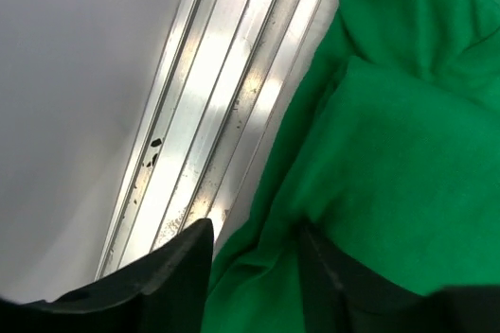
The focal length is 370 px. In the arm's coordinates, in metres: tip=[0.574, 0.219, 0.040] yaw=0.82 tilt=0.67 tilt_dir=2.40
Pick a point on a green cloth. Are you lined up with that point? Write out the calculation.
Green cloth: at (425, 147)
Going straight down, the gripper lands at: (256, 213)
Error right in the picture ~ 0.063 m
Error up in the picture ~ 0.033 m
Picture right, in the arm's axes = (cos(yaw), sin(yaw)) = (cos(0.82), sin(0.82)) = (0.682, 0.731)
Picture up, in the arm's axes = (-sin(yaw), cos(yaw)) = (-0.731, 0.682)
Move = error right * picture right + error up * picture up = 0.063 * (0.682, 0.731) + 0.033 * (-0.731, 0.682) = (0.019, 0.069) m
Goal = tip + move = (0.574, 0.219) + (0.019, 0.069) = (0.593, 0.288) m
Length of the move = sqrt(0.019**2 + 0.069**2) = 0.072 m
Lined up (within 0.02 m)? 0.072 >= 0.02, so no
